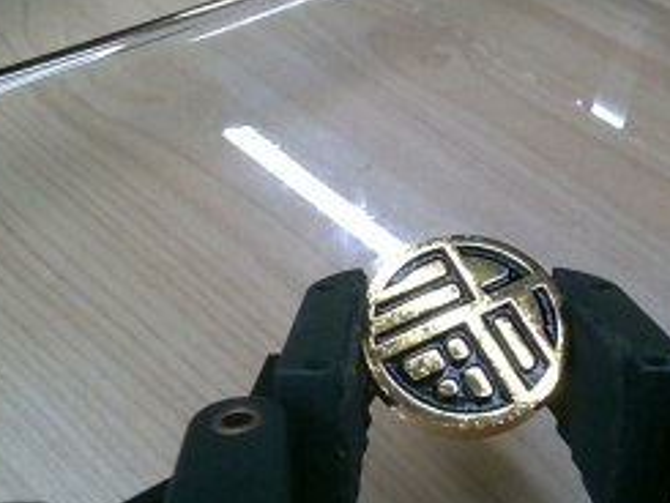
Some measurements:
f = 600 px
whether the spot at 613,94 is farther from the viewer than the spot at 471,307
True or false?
True.

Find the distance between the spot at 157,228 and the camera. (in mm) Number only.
168

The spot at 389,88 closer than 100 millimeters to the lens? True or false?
False.

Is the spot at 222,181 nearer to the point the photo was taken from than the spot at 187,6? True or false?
True.

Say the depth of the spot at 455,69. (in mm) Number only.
180

